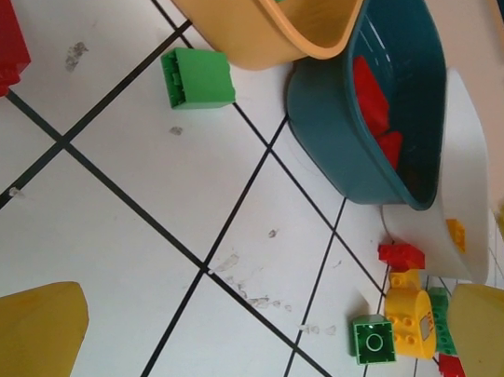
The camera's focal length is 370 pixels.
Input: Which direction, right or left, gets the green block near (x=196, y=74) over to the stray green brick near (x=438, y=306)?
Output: right
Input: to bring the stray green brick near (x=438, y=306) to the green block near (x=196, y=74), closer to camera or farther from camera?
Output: closer
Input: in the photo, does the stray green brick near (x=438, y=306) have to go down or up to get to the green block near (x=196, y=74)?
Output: up
